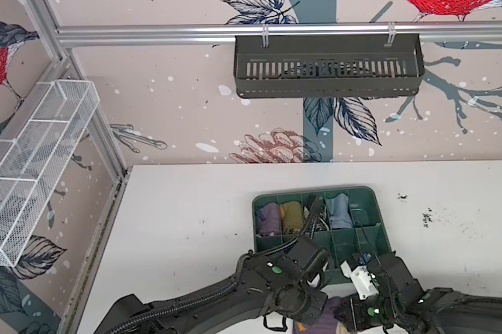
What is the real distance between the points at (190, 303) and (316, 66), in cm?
75.6
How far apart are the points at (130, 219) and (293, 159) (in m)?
0.479
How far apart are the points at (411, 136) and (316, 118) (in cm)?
27.8
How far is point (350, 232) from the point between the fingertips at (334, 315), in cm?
20.6
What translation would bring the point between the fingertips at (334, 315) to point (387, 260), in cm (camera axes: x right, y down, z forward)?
7.7, -13.8, -16.8
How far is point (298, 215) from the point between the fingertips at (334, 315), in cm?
25.5
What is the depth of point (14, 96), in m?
0.851
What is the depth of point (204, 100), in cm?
111.0
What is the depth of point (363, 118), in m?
1.159
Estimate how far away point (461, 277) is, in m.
1.004
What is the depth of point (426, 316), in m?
0.667
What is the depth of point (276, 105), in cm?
111.4
